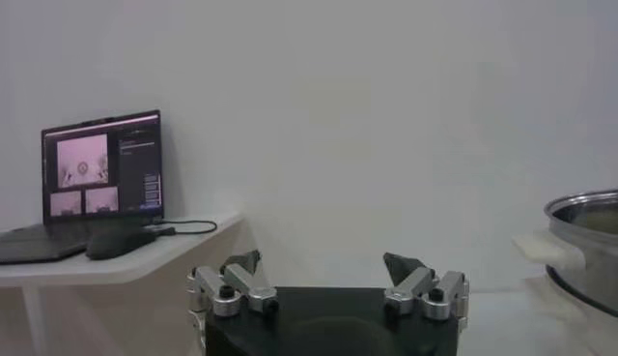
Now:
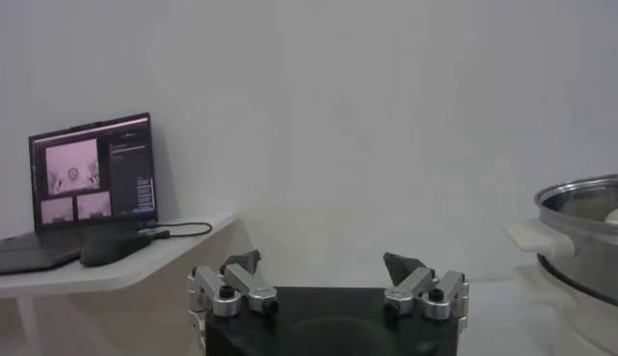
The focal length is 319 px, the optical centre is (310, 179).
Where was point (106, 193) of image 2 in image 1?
[114, 189]
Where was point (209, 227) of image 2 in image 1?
[214, 226]
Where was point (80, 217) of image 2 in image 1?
[88, 211]
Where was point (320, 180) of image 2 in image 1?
[326, 183]
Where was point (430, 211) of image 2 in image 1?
[436, 218]
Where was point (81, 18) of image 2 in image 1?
[97, 15]
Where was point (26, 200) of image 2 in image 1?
[36, 193]
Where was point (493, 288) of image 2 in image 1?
[499, 299]
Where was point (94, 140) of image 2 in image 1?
[104, 136]
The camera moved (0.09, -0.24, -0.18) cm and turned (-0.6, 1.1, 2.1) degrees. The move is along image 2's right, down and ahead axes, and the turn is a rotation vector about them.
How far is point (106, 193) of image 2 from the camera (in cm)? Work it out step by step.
Same point in image 1: (114, 189)
Lens distortion: small
With the camera's turn undone = (114, 189) rotated by (0.6, -1.1, -2.1) degrees = (106, 193)
Disparity in x = 106 − 106 = 0 px, too small to triangulate
Depth ≈ 71.6 cm
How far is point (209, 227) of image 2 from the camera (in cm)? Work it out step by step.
Same point in image 1: (214, 226)
Lens distortion: small
With the camera's turn undone = (214, 226) rotated by (0.6, -1.1, -2.1) degrees = (209, 226)
Disparity in y = 226 − 227 = -1 px, too small to triangulate
Depth ≈ 57.2 cm
